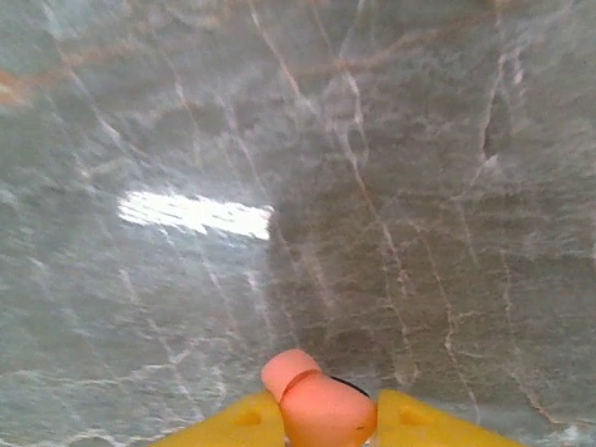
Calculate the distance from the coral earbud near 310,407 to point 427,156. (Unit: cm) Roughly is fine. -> 5 cm.
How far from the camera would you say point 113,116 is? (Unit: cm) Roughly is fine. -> 9 cm.
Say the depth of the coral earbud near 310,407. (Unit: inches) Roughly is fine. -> 3 in.
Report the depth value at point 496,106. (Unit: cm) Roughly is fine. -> 7 cm.
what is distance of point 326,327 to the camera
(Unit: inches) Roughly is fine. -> 4 in.
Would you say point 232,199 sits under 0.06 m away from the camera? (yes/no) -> No.
